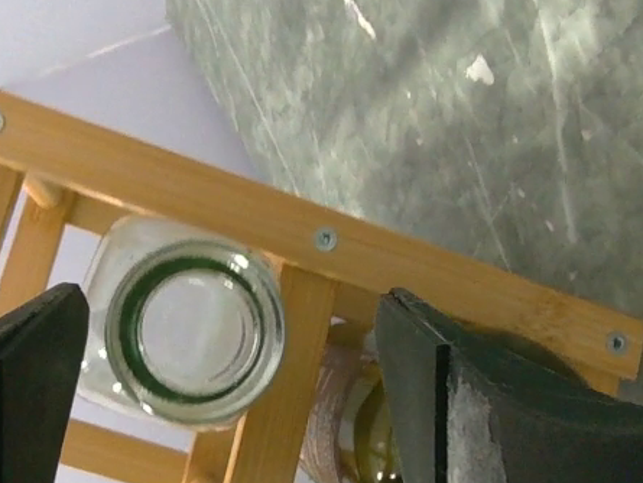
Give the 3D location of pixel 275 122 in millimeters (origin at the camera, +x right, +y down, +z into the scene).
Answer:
(-34, -85, 444)

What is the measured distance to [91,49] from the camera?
57.3 centimetres

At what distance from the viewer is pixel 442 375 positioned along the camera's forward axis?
10.3 cm

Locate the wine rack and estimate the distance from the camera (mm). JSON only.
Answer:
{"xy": [441, 275], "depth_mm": 200}

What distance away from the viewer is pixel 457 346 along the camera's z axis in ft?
0.34

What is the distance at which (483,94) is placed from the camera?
0.23 metres

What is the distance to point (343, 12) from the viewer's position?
0.29 metres

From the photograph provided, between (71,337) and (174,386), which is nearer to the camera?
(174,386)

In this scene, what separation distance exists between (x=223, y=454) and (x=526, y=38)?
0.20m

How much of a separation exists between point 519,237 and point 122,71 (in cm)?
45.5

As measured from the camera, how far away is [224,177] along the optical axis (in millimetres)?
186

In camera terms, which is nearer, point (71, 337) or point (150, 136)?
point (71, 337)

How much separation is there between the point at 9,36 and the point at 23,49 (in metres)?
0.03

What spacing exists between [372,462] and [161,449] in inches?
5.70

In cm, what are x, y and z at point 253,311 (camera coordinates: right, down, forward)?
(-1.1, 1.2, 10.3)

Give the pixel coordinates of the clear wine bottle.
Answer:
[192, 336]

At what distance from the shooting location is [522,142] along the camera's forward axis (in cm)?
22.8

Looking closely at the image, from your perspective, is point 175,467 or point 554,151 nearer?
point 554,151

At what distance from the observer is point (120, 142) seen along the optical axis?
17.9cm
